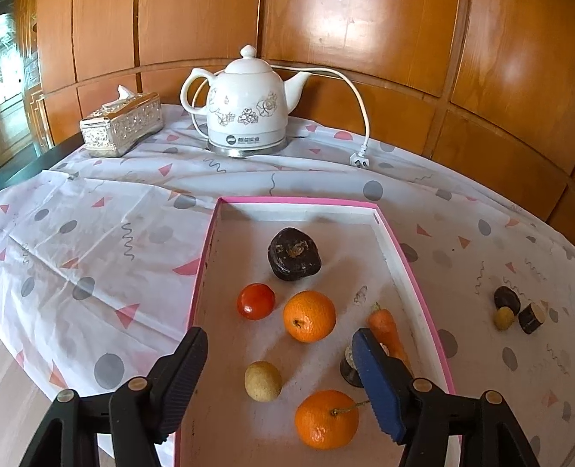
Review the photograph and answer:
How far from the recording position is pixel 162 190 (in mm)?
338

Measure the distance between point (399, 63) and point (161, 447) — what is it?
0.632 m

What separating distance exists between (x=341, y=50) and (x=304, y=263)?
44.2cm

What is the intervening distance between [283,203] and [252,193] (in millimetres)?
74

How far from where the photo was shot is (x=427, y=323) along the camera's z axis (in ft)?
0.614

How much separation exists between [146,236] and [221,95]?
26.4 centimetres

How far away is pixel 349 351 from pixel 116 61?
0.911 metres

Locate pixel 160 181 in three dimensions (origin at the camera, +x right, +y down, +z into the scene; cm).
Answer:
(-19.1, -8.2, 36.5)

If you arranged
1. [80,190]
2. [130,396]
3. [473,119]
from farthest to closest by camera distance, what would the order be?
[473,119] → [80,190] → [130,396]

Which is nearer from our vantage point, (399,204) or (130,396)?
(130,396)

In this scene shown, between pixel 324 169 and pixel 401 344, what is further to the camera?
pixel 324 169

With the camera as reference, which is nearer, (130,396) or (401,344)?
(130,396)

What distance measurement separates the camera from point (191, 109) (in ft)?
1.441

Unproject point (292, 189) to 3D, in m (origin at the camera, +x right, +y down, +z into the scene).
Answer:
(0.007, -0.061, 0.364)

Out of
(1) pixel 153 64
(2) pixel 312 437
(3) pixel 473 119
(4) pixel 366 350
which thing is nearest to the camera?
(4) pixel 366 350

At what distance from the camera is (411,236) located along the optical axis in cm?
32.0

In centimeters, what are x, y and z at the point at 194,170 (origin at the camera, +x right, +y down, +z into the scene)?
(-14.6, -10.2, 39.4)

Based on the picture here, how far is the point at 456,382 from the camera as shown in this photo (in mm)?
172

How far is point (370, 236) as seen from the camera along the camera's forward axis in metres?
0.301

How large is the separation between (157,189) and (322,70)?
37.2 cm

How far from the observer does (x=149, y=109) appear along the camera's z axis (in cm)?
48.8

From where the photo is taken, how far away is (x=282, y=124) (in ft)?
1.471

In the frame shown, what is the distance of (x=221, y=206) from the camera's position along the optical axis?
0.946 ft
